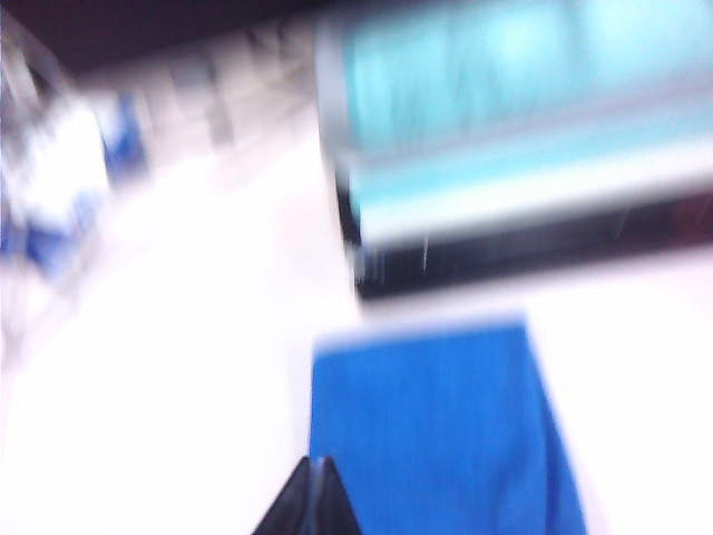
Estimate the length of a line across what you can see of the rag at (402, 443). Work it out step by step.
Physical size: about 16.6 cm
Edges: (310, 453), (556, 427)
Apparent size = sqrt((556 - 310)^2 + (453 - 427)^2) = 247 px
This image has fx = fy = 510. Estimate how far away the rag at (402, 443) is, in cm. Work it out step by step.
Depth = focal length * physical size / apparent size = 510 * 16.6 / 247 = 34.3 cm
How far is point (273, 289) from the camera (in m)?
0.429
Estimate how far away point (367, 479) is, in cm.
34.1
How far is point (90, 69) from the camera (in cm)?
48.4
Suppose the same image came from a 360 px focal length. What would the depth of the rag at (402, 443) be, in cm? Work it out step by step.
Depth = focal length * physical size / apparent size = 360 * 16.6 / 247 = 24.2 cm
